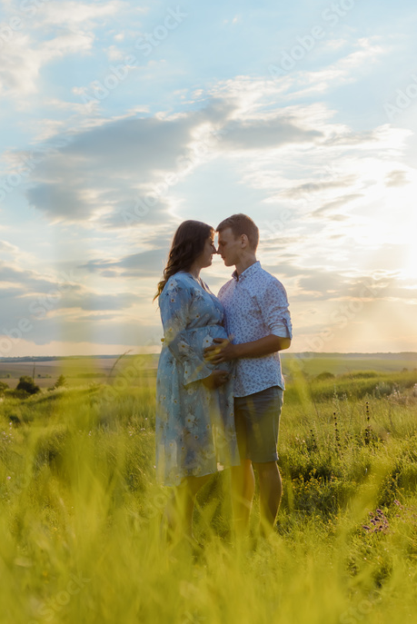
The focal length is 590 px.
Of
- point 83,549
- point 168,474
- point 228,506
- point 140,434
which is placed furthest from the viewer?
point 140,434

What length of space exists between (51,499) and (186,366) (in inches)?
75.8

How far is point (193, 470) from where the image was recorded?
4073 millimetres

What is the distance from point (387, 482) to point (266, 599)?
405cm

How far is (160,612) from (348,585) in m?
0.63

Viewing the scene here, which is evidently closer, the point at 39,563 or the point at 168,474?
the point at 39,563

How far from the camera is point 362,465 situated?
595 cm

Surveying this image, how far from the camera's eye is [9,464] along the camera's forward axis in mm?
2802

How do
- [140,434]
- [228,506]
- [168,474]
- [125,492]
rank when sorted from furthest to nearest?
[140,434] → [228,506] → [168,474] → [125,492]

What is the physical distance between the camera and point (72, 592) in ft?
5.11

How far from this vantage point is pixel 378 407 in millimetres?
9960

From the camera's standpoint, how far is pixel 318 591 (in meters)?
1.67

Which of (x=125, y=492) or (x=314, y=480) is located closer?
(x=125, y=492)

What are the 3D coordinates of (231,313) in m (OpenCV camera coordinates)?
(0.17, 0.02, 4.48)

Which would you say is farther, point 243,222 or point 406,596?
point 243,222

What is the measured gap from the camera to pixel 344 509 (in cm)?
510

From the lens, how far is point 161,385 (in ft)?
13.9

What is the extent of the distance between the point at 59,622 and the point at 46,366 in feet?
3.28

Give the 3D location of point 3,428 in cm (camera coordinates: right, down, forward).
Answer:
(-304, 173, 871)

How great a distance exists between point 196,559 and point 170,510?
0.99 feet

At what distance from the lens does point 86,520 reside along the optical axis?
5.98 feet

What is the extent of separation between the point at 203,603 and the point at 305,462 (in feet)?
16.3

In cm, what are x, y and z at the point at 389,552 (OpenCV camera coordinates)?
(111, 147, 347)
